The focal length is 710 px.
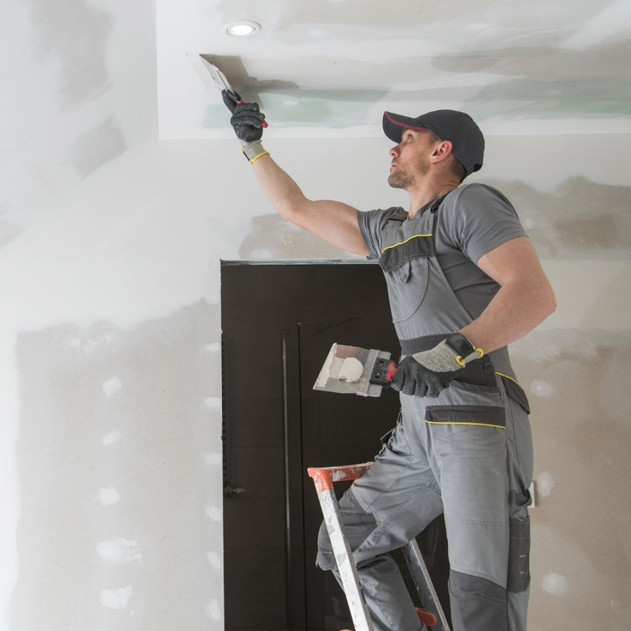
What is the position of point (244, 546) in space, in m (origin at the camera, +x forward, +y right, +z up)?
(3.04, -0.30, -0.98)

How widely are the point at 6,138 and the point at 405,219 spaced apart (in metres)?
1.39

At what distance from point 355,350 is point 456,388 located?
0.27m

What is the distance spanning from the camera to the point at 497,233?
1728mm

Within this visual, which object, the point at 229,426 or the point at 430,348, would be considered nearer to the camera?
the point at 430,348

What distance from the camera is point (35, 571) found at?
2.94m

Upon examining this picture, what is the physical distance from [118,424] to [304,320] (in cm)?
92

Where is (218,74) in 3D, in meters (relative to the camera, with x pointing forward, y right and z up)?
(2.52, -0.34, 0.85)

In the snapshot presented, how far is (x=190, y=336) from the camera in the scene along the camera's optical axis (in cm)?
309

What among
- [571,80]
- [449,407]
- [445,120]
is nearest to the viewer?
[449,407]

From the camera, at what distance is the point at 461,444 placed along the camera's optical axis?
1.74 meters

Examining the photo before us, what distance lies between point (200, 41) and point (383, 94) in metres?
0.82

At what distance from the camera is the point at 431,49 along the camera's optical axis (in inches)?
98.7

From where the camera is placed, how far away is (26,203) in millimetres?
2914

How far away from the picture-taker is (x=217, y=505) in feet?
9.83

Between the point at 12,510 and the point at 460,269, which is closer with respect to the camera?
the point at 460,269

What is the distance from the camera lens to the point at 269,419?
313 cm

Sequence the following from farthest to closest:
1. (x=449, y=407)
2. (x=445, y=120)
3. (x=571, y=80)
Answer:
(x=571, y=80), (x=445, y=120), (x=449, y=407)

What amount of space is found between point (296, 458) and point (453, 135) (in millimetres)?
1641

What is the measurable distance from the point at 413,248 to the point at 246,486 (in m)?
1.58

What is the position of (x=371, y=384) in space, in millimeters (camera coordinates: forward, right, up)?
(1771, 140, -171)

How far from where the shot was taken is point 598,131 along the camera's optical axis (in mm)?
3369

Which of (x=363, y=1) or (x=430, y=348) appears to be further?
(x=363, y=1)
